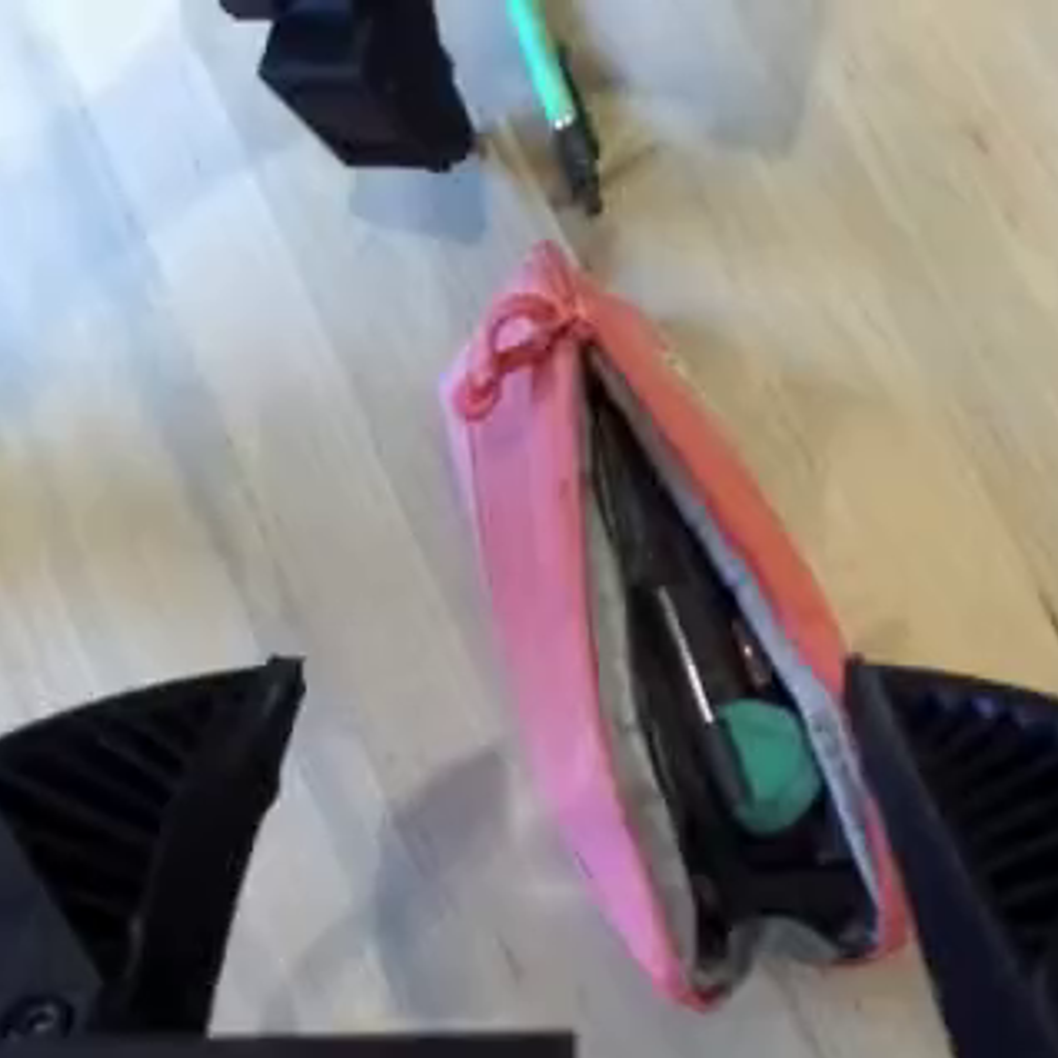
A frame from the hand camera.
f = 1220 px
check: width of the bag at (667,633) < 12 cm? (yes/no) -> yes
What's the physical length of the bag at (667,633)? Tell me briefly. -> Maybe 20.9 cm.
